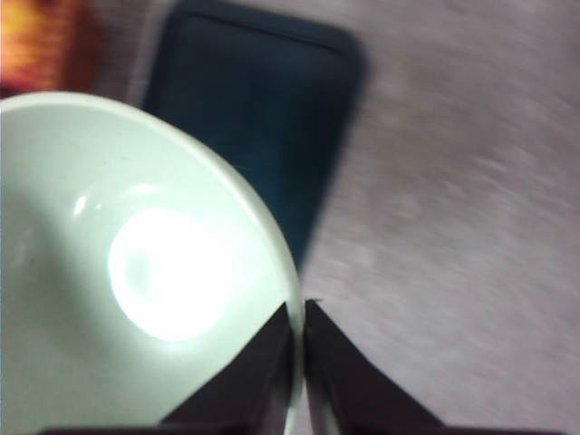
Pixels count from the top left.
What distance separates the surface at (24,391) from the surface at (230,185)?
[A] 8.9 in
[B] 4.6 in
[B]
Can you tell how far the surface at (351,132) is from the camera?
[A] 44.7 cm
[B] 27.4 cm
[B]
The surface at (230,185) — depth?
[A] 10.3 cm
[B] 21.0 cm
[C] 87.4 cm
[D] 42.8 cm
[A]
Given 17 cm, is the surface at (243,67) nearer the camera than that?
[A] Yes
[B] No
[B]
